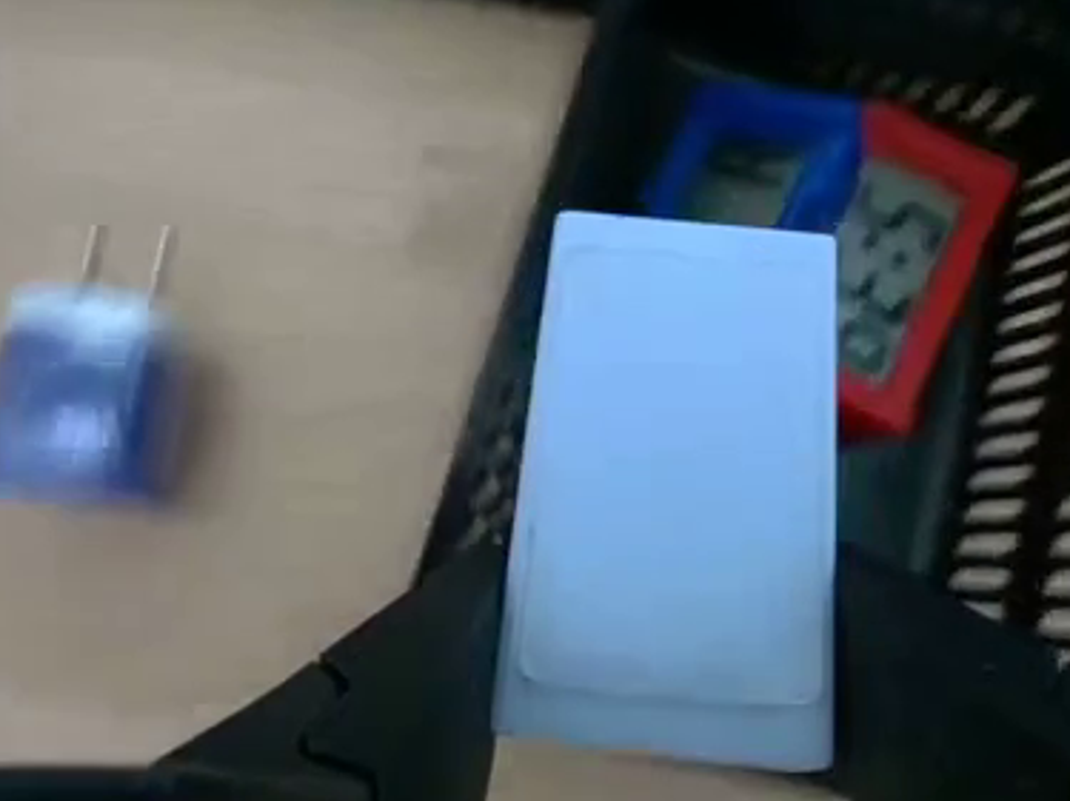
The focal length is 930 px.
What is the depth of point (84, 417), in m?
0.155
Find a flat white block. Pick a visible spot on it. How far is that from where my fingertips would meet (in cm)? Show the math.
Where the fingertips would meet: pixel (652, 579), depth ≈ 10.9 cm
Flat white block: pixel (689, 488), depth ≈ 9.8 cm
Forward = object depth − fingertip depth = 9.8 − 10.9 = -1.1 cm
Right of the fingertips ≈ 0.3 cm
Down from the fingertips ≈ -1.1 cm
Total distance = √(forward² + right² + down²) = √((-1.1)² + 0.3² + (-1.1)²) = 1.6 cm
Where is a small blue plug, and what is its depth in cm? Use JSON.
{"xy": [75, 397], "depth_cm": 15.5}
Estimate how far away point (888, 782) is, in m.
0.084
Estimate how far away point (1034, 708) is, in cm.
6.7
